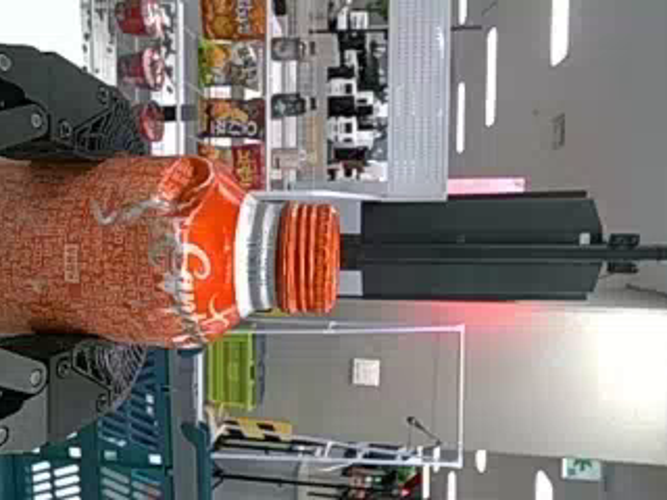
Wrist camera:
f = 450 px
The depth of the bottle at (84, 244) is 0.4 feet.
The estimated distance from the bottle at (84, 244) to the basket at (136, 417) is 1.5 feet.
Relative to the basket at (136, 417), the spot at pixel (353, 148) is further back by 26.3 feet.
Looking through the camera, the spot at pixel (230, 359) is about 6.3 feet away.
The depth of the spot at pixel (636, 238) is 4.3 feet.
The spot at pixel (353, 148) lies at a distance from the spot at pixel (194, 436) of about 27.3 feet.
